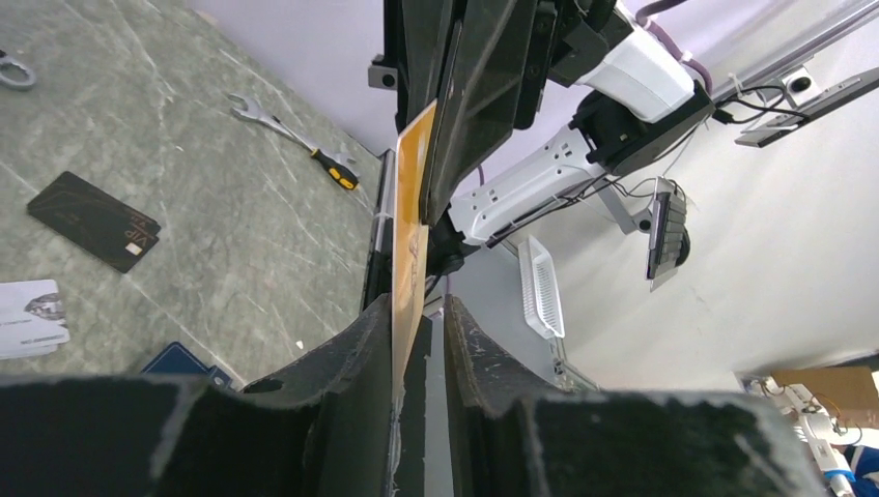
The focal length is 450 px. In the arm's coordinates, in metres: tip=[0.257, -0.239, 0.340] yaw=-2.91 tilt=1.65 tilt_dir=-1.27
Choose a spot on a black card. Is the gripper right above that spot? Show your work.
Black card: at (89, 217)
Spot straight below the gripper: below the picture
Error right in the picture ≈ -0.122 m
Error up in the picture ≈ 0.209 m
Picture right, in the arm's axes = (cos(yaw), sin(yaw)) = (cos(-2.91), sin(-2.91)) = (-0.973, -0.230)
Picture up, in the arm's axes = (-sin(yaw), cos(yaw)) = (0.230, -0.973)
Move = error right × picture right + error up × picture up = -0.122 × (-0.973, -0.230) + 0.209 × (0.230, -0.973) = (0.167, -0.175) m
Target = tip + move = (0.257, -0.239) + (0.167, -0.175) = (0.424, -0.414) m
Length of the move = √(0.167² + (-0.175)²) = 0.242 m
Lined up (within 0.02 m)? 0.242 ≥ 0.02, so no
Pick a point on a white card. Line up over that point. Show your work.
White card: at (31, 310)
Spot straight below the gripper: below the picture
Error right in the picture ≈ -0.112 m
Error up in the picture ≈ 0.111 m
Picture right, in the arm's axes = (cos(yaw), sin(yaw)) = (cos(-2.91), sin(-2.91)) = (-0.973, -0.230)
Picture up, in the arm's axes = (-sin(yaw), cos(yaw)) = (0.230, -0.973)
Move = error right × picture right + error up × picture up = -0.112 × (-0.973, -0.230) + 0.111 × (0.230, -0.973) = (0.135, -0.082) m
Target = tip + move = (0.257, -0.239) + (0.135, -0.082) = (0.392, -0.321) m
Length of the move = √(0.135² + (-0.082)²) = 0.158 m
Lined up already (within 0.02 m)? 0.158 ≥ 0.02, so no
